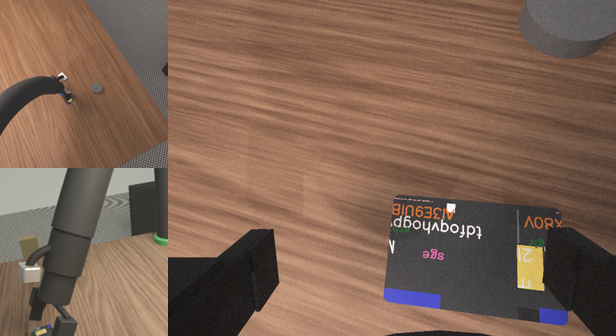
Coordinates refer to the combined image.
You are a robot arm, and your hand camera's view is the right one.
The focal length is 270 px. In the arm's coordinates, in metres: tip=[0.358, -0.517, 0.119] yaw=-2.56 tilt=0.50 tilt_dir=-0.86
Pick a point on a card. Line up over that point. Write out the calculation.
Card: at (472, 258)
Spot straight below the gripper: (412, 254)
Error right in the image ≈ 0.030 m
Error up in the image ≈ -0.003 m
Image right, in the arm's axes = (cos(yaw), sin(yaw)) = (cos(-2.56), sin(-2.56)) = (-0.836, -0.549)
Image up, in the arm's axes = (-sin(yaw), cos(yaw)) = (0.549, -0.836)
Move = error right · image right + error up · image up = 0.030 · (-0.836, -0.549) + (-0.003) · (0.549, -0.836) = (-0.027, -0.014) m
Target = tip + move = (0.358, -0.517) + (-0.027, -0.014) = (0.331, -0.531) m
Distance to move = √((-0.027)² + (-0.014)²) = 0.030 m
Already lined up (within 0.02 m)? 0.030 ≥ 0.02, so no
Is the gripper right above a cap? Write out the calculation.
Cap: at (568, 26)
Spot straight below the gripper: (412, 254)
Error right in the image ≈ 0.092 m
Error up in the image ≈ 0.122 m
Image right, in the arm's axes = (cos(yaw), sin(yaw)) = (cos(-2.56), sin(-2.56)) = (-0.836, -0.549)
Image up, in the arm's axes = (-sin(yaw), cos(yaw)) = (0.549, -0.836)
Move = error right · image right + error up · image up = 0.092 · (-0.836, -0.549) + 0.122 · (0.549, -0.836) = (-0.010, -0.152) m
Target = tip + move = (0.358, -0.517) + (-0.010, -0.152) = (0.348, -0.669) m
Distance to move = √((-0.010)² + (-0.152)²) = 0.152 m
Lined up (within 0.02 m)? 0.152 ≥ 0.02, so no
